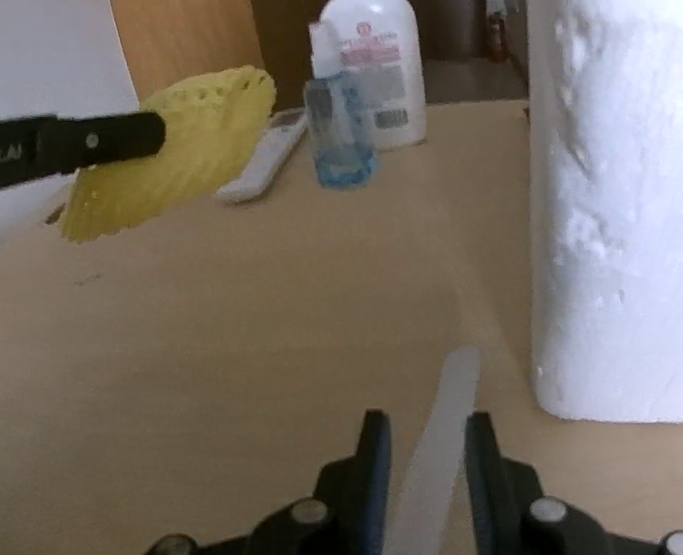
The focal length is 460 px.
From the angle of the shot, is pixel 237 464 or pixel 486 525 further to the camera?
pixel 237 464

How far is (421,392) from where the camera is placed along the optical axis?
7.36 inches

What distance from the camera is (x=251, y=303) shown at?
0.261 metres

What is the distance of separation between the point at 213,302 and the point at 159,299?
4.9cm

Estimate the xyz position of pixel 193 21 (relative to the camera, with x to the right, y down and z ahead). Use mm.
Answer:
(-584, -931, 1427)

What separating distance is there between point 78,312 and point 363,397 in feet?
0.793

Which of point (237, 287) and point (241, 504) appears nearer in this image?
point (241, 504)

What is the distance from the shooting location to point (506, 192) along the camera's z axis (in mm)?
296

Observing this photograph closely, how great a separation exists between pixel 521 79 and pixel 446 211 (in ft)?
10.210

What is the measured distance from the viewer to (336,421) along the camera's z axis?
186 millimetres

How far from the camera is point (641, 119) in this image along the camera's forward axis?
0.079 m

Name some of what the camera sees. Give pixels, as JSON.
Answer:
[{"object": "thin white foam strip", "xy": [437, 471]}]

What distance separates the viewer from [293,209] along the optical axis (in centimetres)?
33.8

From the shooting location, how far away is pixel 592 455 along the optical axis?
0.142 m

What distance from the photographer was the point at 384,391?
192 mm

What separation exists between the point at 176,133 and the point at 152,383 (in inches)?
5.29

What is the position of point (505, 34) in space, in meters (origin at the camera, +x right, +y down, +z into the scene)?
(1.238, -2.014, 3.162)

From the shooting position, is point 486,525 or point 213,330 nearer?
point 486,525
